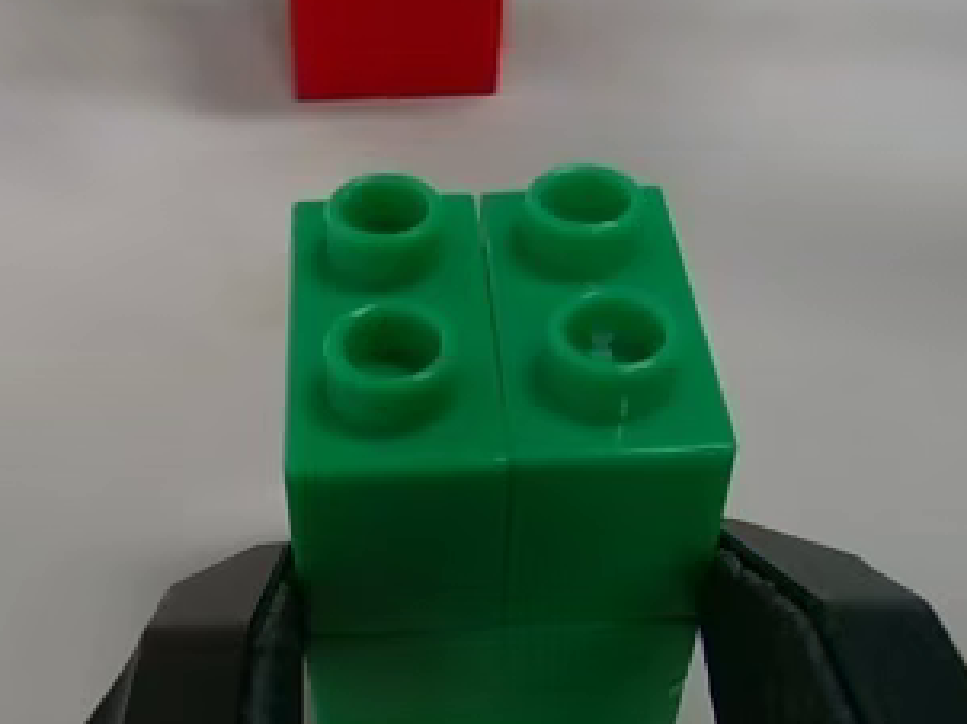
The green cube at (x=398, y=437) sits 3.5 in from the camera.
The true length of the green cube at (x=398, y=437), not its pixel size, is 1.5 in.
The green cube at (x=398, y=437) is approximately 0.6 in in width.
